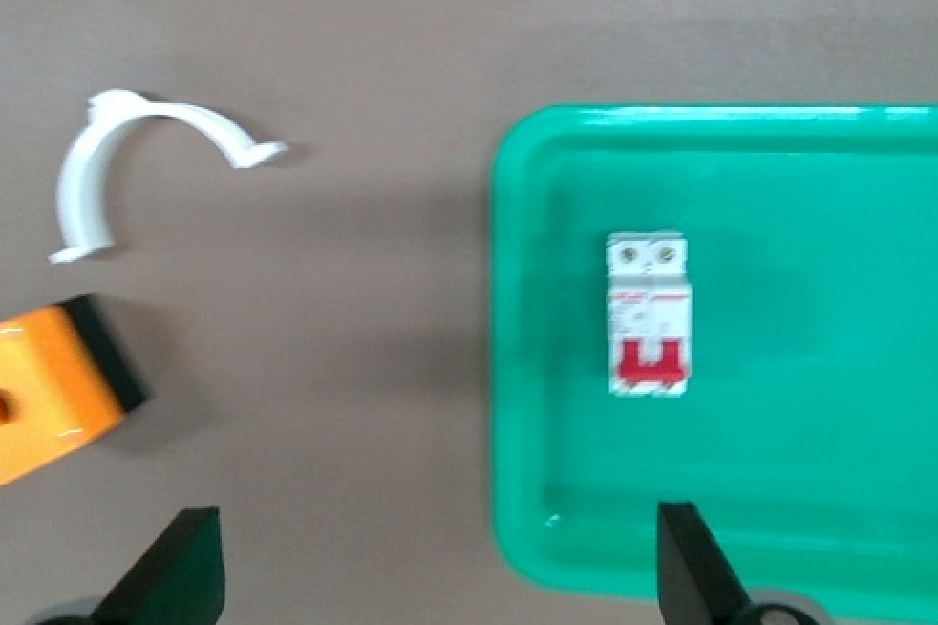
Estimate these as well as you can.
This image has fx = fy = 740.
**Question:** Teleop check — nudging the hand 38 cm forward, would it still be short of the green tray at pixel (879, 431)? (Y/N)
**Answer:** N

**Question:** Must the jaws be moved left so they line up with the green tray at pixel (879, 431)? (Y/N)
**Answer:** N

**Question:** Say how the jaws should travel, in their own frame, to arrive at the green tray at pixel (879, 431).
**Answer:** right 22.0 cm, down 6.3 cm, forward 21.6 cm

